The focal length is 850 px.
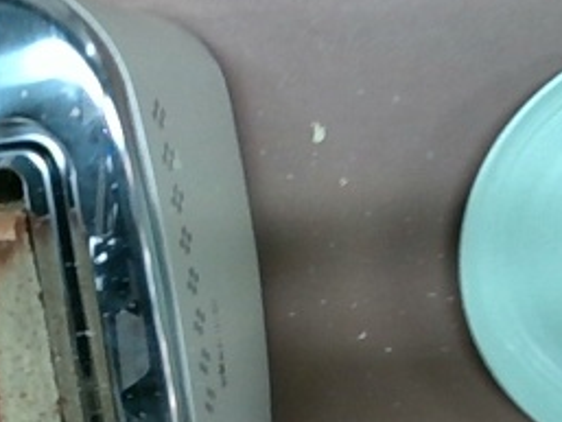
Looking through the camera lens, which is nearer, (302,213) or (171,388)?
(171,388)

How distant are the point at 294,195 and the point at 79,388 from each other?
0.192 m

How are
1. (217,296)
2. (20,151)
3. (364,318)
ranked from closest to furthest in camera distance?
(20,151) < (217,296) < (364,318)

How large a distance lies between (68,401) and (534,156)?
0.238 metres

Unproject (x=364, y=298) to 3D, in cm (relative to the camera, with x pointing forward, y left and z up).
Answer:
(41.3, -4.0, -4.3)

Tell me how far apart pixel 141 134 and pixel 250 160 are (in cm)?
17.3

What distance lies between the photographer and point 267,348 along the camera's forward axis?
0.421 meters

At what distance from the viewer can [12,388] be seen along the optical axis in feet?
0.676

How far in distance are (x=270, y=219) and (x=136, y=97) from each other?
0.585 ft

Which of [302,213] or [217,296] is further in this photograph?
[302,213]

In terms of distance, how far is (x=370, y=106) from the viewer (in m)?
0.398

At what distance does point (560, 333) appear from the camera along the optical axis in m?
0.398

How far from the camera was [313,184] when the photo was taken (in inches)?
16.00

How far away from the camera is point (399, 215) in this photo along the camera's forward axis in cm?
40.5

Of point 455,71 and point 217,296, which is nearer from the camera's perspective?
point 217,296

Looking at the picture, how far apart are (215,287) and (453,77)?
0.536 ft

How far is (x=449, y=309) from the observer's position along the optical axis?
409 mm

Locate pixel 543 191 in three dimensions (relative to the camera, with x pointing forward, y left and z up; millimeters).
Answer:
(386, -118, 9)

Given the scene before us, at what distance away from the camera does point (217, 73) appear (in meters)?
0.372

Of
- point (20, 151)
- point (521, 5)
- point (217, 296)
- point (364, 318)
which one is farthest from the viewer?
point (364, 318)

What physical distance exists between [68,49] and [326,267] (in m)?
0.215

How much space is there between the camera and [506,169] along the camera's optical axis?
1.237 ft

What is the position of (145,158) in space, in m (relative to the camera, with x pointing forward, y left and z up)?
(0.237, 0.038, 0.015)
